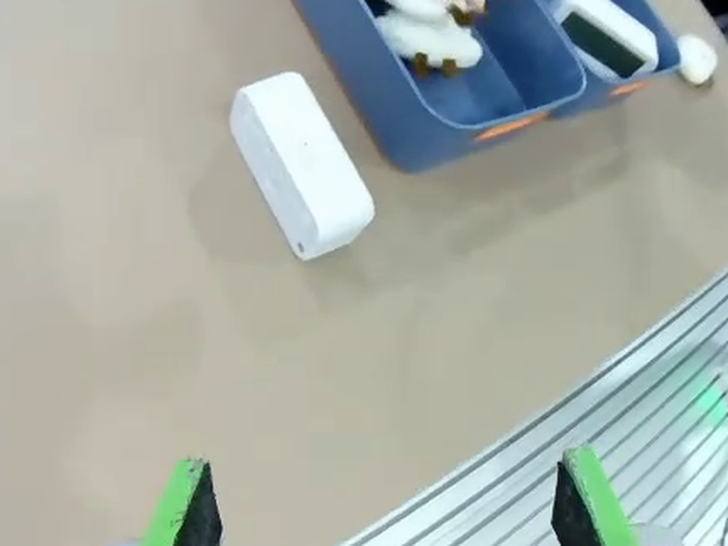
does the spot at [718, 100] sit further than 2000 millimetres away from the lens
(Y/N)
N
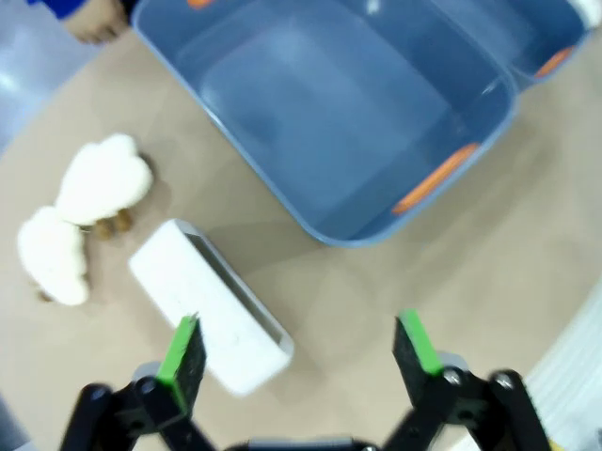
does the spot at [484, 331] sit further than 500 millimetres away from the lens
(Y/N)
N
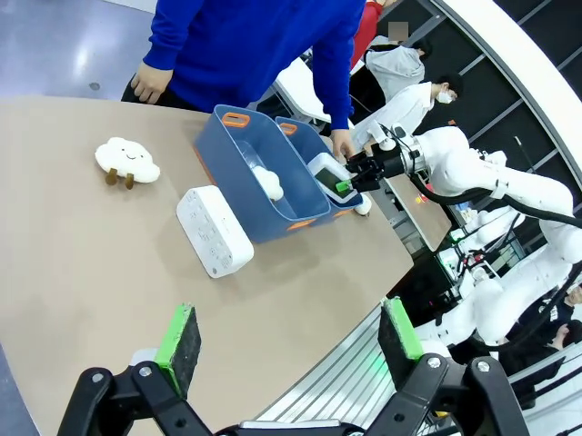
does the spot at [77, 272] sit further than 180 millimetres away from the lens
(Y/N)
Y
